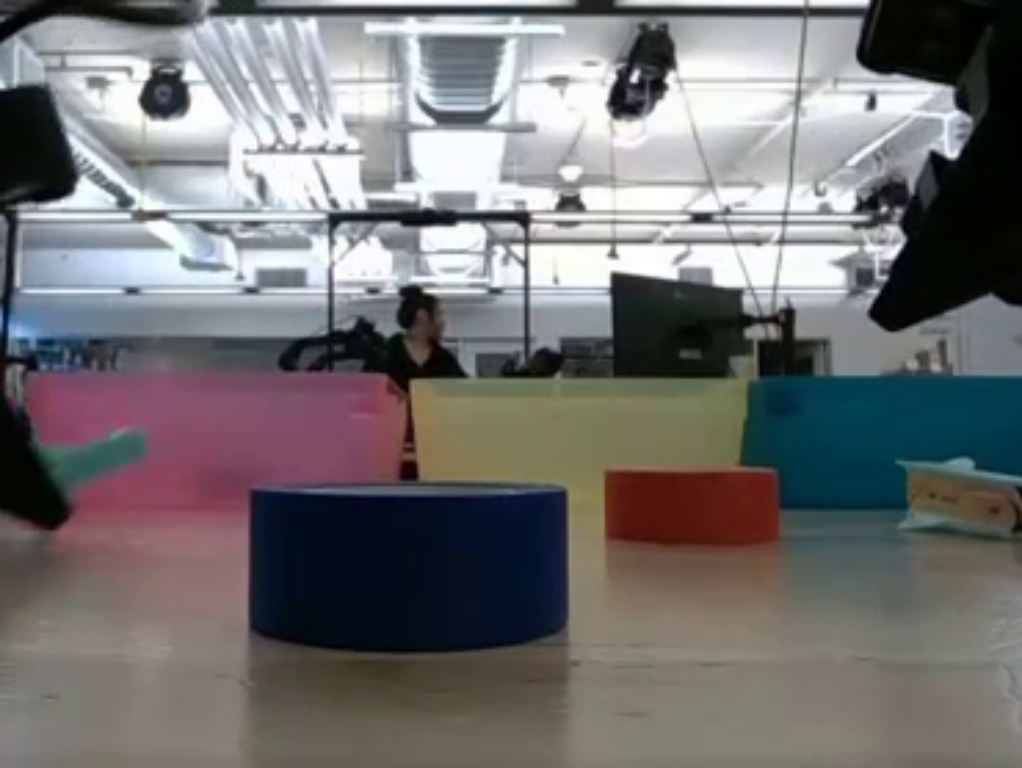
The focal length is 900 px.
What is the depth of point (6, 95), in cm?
27.7
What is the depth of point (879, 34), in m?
0.337
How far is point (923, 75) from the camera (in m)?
0.344
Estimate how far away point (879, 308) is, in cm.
30.9
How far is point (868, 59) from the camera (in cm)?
35.0
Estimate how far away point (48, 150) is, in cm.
28.2
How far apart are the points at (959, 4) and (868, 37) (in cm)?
4.0
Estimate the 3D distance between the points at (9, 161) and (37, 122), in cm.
1.5
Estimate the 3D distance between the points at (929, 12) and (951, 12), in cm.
0.7
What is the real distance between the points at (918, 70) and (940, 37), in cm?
2.0
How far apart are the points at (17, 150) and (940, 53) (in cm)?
32.2
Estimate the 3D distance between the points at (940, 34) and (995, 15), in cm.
2.0
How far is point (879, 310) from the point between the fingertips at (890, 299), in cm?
1.6
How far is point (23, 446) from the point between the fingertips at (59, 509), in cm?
3.1
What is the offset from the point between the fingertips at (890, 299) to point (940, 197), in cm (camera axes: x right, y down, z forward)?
0.6, -3.0, -1.8
